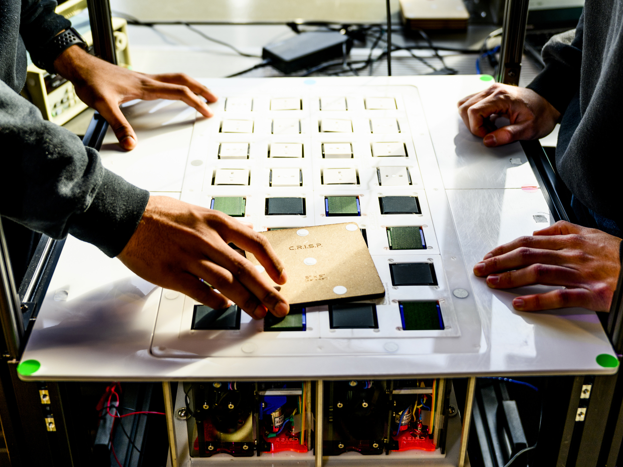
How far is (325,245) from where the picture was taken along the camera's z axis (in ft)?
2.76

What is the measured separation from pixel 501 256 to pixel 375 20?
57.0 inches

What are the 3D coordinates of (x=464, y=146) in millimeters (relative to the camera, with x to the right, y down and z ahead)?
(285, -163, 1084)

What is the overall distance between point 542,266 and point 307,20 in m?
1.49

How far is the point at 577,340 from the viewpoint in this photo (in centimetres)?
69

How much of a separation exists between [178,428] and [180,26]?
1.56 meters

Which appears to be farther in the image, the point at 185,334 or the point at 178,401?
the point at 178,401

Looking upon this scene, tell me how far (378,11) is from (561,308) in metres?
1.60

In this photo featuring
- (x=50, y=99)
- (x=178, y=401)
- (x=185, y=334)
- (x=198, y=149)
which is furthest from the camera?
(x=50, y=99)

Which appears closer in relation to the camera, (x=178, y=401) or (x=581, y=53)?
(x=178, y=401)

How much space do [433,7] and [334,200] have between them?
1.34 m

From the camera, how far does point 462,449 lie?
0.78 meters

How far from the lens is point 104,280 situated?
2.61 ft

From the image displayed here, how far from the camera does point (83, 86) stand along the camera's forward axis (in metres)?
1.15

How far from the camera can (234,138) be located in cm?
110

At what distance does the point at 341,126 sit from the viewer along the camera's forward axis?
1125 mm

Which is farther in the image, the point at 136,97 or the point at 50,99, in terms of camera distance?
the point at 50,99

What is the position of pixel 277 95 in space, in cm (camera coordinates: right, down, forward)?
(-7, -29, 123)

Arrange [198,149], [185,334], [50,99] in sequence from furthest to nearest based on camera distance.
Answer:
[50,99] → [198,149] → [185,334]

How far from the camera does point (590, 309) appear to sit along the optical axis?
731 millimetres

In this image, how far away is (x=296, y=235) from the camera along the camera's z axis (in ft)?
2.81

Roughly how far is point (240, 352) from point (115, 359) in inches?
5.7

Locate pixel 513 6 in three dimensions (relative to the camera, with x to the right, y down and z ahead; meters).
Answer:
(0.40, -0.45, 1.15)
